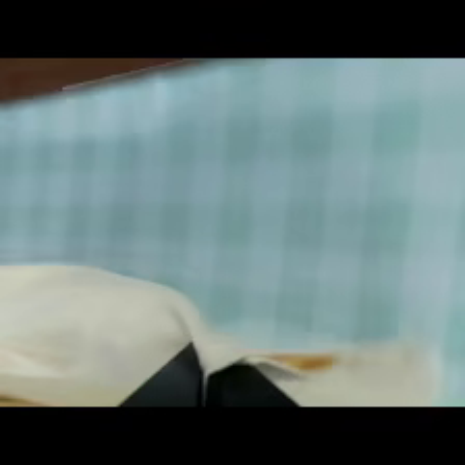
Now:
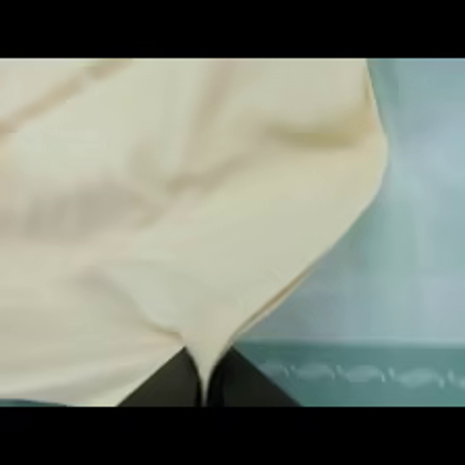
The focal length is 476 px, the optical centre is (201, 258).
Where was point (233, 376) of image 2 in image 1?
on the gripper
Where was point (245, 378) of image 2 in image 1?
on the gripper
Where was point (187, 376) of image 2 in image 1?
on the gripper
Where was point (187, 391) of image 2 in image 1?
on the gripper
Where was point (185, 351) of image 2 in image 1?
on the gripper
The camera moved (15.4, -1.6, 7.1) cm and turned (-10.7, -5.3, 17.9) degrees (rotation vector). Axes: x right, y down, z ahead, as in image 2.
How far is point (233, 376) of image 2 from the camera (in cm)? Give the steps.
Same point in image 1: it moves with the camera, so can't triangulate
Depth ≈ 15.2 cm
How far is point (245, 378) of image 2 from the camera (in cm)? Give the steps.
Same point in image 1: it moves with the camera, so can't triangulate
Depth ≈ 15.0 cm
